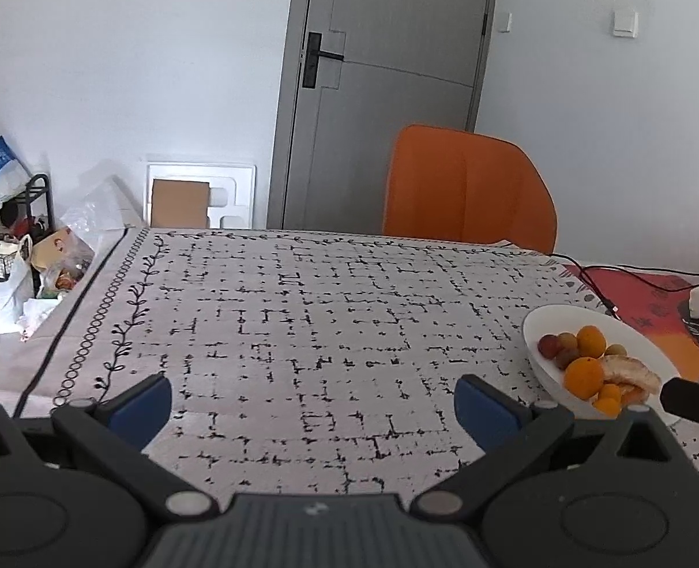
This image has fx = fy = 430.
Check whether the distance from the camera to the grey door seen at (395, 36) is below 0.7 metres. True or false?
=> False.
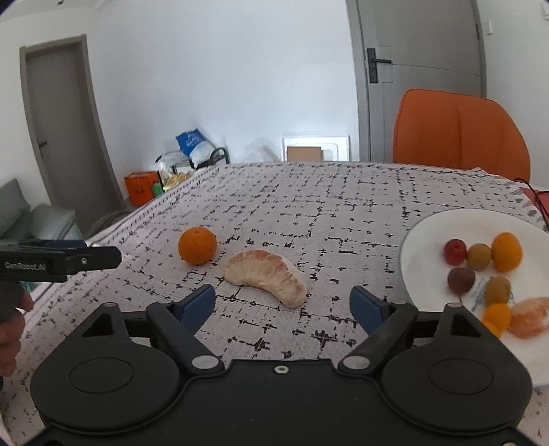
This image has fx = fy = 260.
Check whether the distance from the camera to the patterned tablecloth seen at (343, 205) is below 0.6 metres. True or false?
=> True.
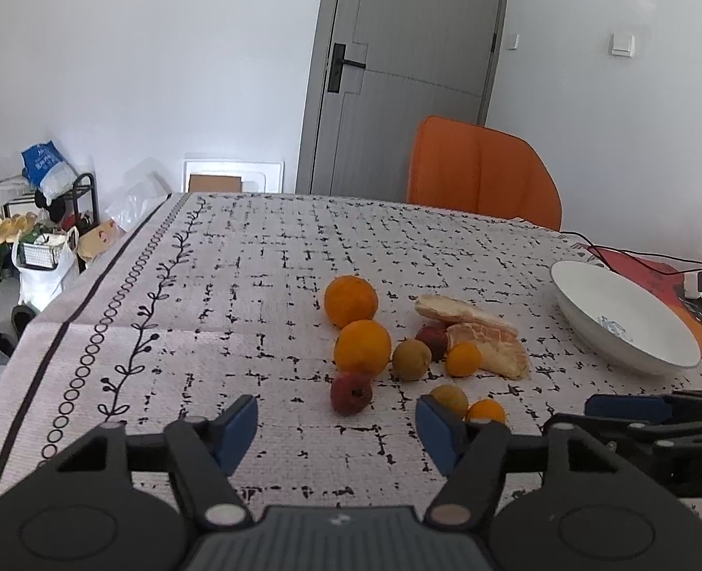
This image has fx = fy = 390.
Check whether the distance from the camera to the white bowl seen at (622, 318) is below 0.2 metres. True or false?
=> False.
